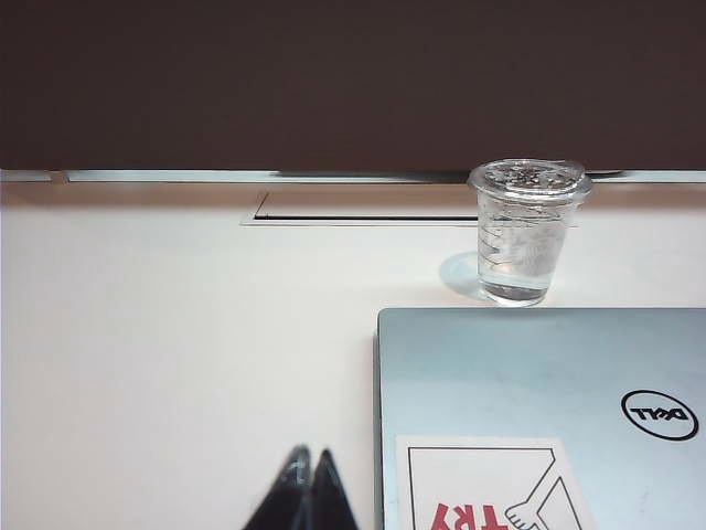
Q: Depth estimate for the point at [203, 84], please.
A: 66.4 cm.
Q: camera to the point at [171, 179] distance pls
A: 73.6 cm.
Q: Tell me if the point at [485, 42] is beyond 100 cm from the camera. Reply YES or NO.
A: NO.
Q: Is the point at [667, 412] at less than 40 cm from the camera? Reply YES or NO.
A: YES.
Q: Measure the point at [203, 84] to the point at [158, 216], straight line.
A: 18.9 cm.
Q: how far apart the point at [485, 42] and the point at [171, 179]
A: 47.1 cm.
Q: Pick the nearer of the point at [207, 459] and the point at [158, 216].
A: The point at [207, 459].
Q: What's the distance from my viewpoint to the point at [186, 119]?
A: 68.8 cm.
